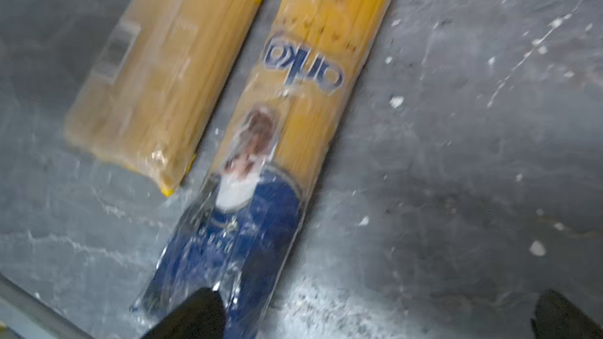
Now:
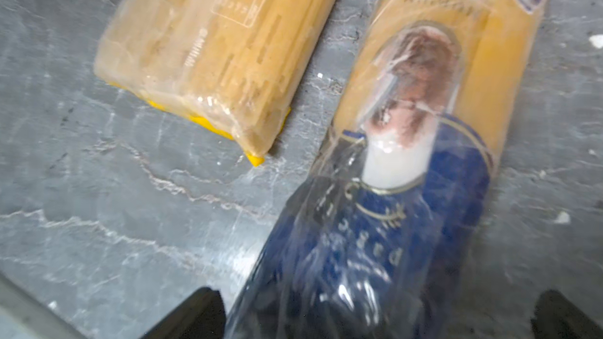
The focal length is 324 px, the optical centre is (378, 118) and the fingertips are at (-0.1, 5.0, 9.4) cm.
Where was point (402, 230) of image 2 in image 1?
[234, 232]
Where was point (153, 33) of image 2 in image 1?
[99, 112]
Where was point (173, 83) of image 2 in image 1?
[111, 145]
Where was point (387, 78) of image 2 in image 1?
[236, 140]
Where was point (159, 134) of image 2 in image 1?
[109, 176]
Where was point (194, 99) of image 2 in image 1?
[125, 155]
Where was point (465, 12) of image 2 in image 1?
[284, 97]
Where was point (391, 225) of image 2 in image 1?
[227, 230]
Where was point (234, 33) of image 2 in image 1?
[150, 112]
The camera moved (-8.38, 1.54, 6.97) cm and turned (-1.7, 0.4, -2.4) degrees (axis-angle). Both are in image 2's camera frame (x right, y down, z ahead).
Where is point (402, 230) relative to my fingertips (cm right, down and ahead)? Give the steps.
In image 1: (234, 232)
Lens distortion: small
Corrected for the turn = (234, 232) rotated by (1.7, -0.4, 2.4) degrees = (228, 216)
Shift in x = 228 - 402 = -174 px
Pixels from centre = 228 - 378 = -150 px
Depth = (focal length · move right - pixels from centre · move ahead) / shift = (324 · (-8.38) - (-150) · 6.97) / (-174) = (-2715.12 - (-1045.5)) / (-174) = -1669.62 / (-174) = 9.6 cm
Right of the camera ≈ 0.7 cm
Down from the camera ≈ 3.1 cm
Offset = (right, down, depth) - fingertips = (0.7, 3.1, 9.6) - (-0.1, 5.0, 9.4) = (0.8, -1.9, 0.2) cm
If I closed now, would that point be between the fingertips? maybe
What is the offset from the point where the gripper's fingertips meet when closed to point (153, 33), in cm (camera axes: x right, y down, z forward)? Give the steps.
In image 1: (99, 112)
Lens distortion: small
Corrected for the turn = (99, 112) rotated by (1.7, -0.4, 2.4) degrees = (95, 90)
Shift in x = 95 - 153 = -58 px
Pixels from centre = 95 - 378 = -283 px
Depth = (focal length · move right - pixels from centre · move ahead) / shift = (324 · (-8.38) - (-283) · 6.97) / (-58) = (-2715.12 - (-1972.51)) / (-58) = -742.61 / (-58) = 12.8 cm
Right of the camera ≈ -8.9 cm
Down from the camera ≈ -3.2 cm
Offset = (right, down, depth) - fingertips = (-8.9, -3.2, 12.8) - (-0.1, 5.0, 9.4) = (-8.8, -8.2, 3.4) cm
If I closed now, would that point be between the fingertips? no
